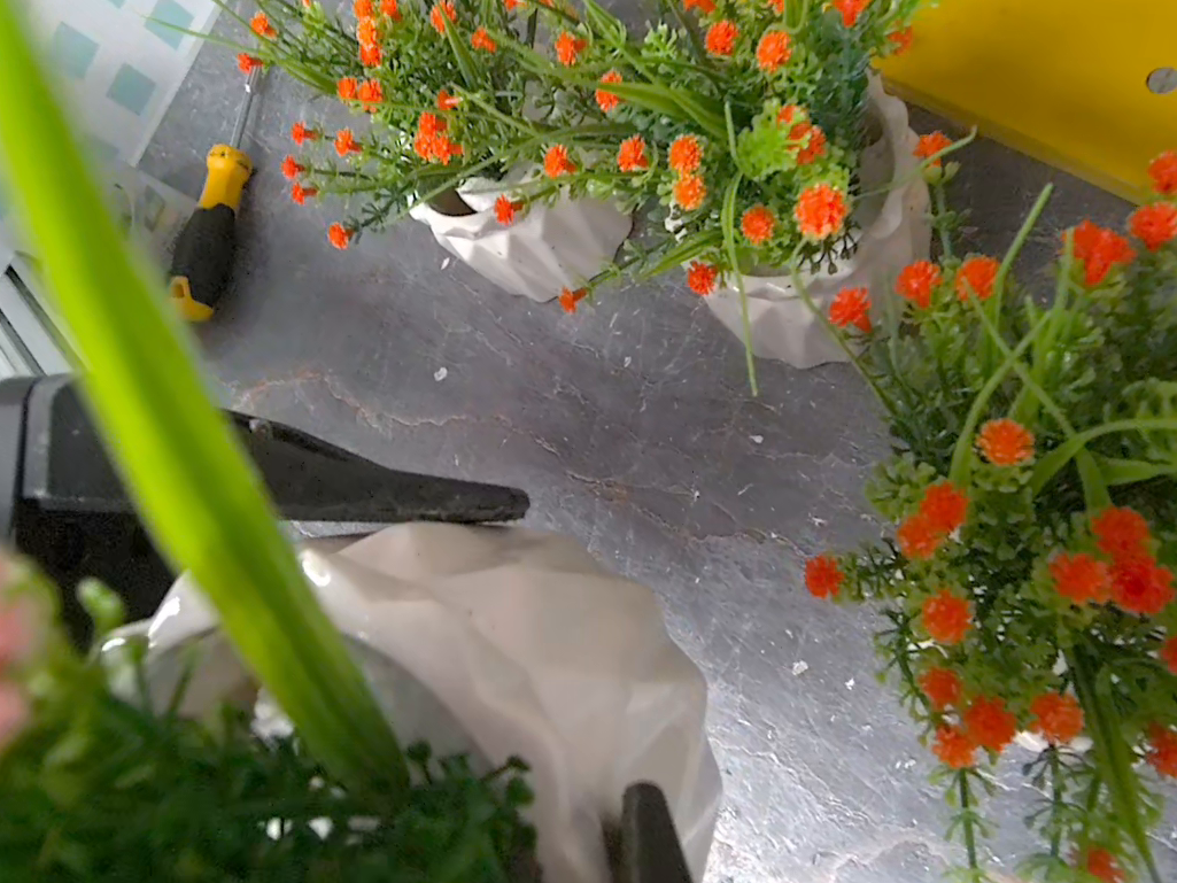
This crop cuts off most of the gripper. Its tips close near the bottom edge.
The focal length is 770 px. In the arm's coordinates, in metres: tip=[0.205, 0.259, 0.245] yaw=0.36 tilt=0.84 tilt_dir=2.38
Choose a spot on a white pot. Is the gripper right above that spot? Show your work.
White pot: pixel (537, 258)
Spot straight below the gripper: (566, 870)
Gap right in the picture ~ -0.104 m
Gap up in the picture ~ 0.186 m
Picture right, in the arm's axes = (cos(yaw), sin(yaw)) = (cos(0.36), sin(0.36)) = (0.936, 0.352)
Picture up, in the arm's axes = (-sin(yaw), cos(yaw)) = (-0.352, 0.936)
Move = gap right * picture right + gap up * picture up = -0.104 * (0.936, 0.352) + 0.186 * (-0.352, 0.936) = (-0.163, 0.137) m
Target = tip + move = (0.205, 0.259) + (-0.163, 0.137) = (0.042, 0.396) m
Distance to move = sqrt((-0.163)**2 + 0.137**2) = 0.213 m
Lined up (within 0.02 m)? 0.213 >= 0.02, so no
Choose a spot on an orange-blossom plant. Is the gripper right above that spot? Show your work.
Orange-blossom plant: pixel (1127, 621)
Spot straight below the gripper: (566, 870)
Gap right in the picture ~ 0.074 m
Gap up in the picture ~ 0.030 m
Picture right, in the arm's axes = (cos(yaw), sin(yaw)) = (cos(0.36), sin(0.36)) = (0.936, 0.352)
Picture up, in the arm's axes = (-sin(yaw), cos(yaw)) = (-0.352, 0.936)
Move = gap right * picture right + gap up * picture up = 0.074 * (0.936, 0.352) + 0.030 * (-0.352, 0.936) = (0.059, 0.054) m
Target = tip + move = (0.205, 0.259) + (0.059, 0.054) = (0.264, 0.313) m
Distance to move = sqrt(0.059**2 + 0.054**2) = 0.080 m
Lined up (within 0.02 m)? 0.080 >= 0.02, so no
